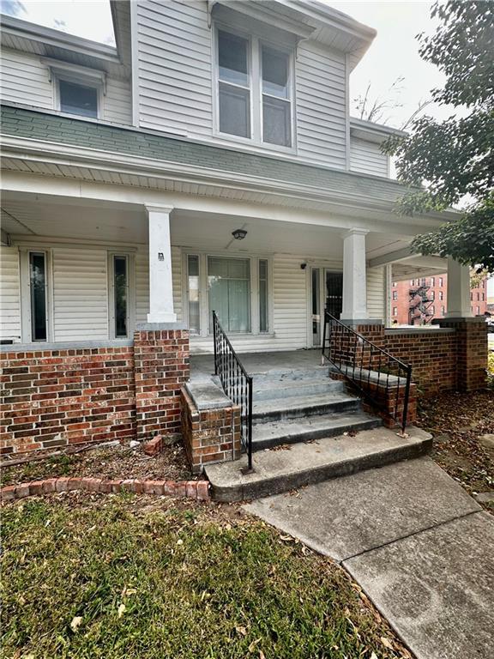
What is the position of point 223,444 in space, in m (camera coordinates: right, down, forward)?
(-0.24, 1.16, 2.91)

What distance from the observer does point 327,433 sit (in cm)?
345

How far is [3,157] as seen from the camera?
3.22 m

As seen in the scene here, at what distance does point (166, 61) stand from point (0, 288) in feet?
16.4

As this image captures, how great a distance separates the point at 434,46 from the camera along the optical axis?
14.1 ft

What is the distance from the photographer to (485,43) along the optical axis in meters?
3.88

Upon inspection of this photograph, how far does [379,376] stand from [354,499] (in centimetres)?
183

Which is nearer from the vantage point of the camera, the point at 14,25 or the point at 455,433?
the point at 455,433

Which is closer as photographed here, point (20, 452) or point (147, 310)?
point (20, 452)

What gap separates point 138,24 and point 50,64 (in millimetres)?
2347

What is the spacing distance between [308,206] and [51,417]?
4.61 m

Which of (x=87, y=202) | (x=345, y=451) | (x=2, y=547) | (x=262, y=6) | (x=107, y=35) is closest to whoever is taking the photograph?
(x=2, y=547)

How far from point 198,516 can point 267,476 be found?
0.67 m

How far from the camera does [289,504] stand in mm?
2480

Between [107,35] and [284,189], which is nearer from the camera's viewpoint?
[284,189]

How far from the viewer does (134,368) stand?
145 inches

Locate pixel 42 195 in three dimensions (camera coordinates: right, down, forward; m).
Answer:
(-2.52, -1.65, 3.58)

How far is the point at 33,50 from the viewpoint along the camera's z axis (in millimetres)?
5719

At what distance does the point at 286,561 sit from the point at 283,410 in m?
1.84

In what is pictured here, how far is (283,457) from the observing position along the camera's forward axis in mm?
2967

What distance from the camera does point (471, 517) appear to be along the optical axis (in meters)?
2.38

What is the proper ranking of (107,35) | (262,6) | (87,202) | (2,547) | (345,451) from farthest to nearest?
(107,35)
(262,6)
(87,202)
(345,451)
(2,547)

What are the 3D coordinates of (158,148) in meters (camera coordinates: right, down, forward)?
(-1.17, -2.40, 3.83)
